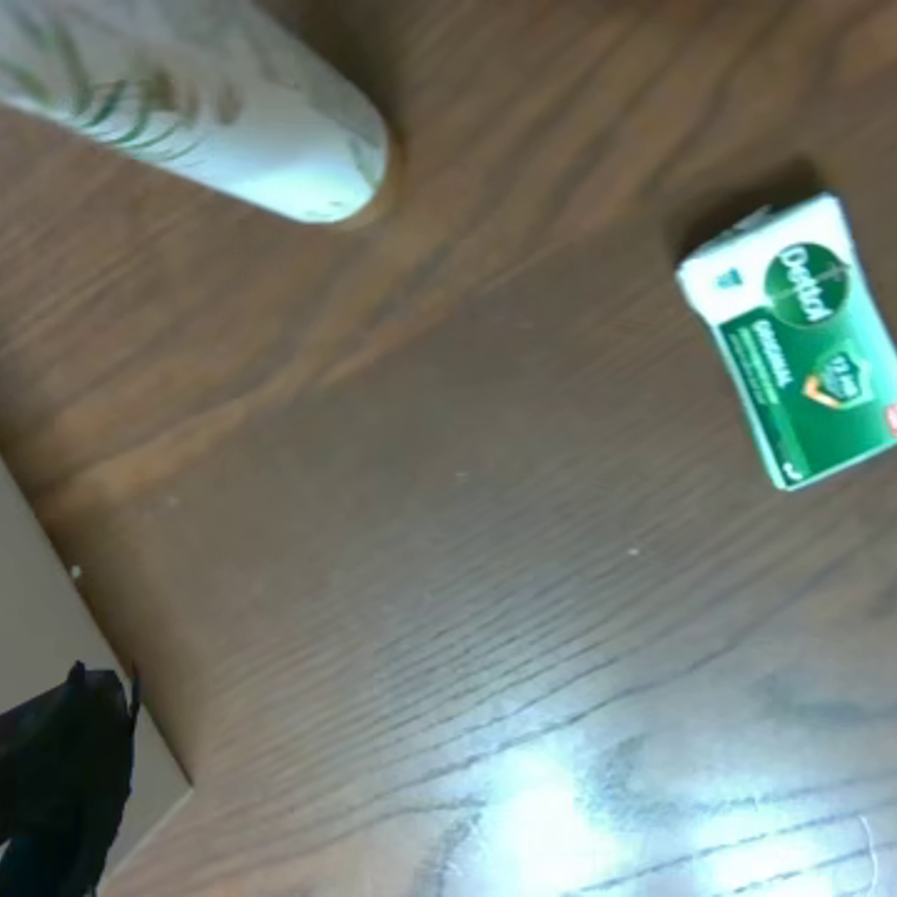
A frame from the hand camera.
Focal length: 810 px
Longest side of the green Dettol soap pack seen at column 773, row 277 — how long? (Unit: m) 0.088 meters
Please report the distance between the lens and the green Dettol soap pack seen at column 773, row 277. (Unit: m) 0.266 meters
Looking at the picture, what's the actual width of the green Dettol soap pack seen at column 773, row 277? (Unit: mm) 50 millimeters
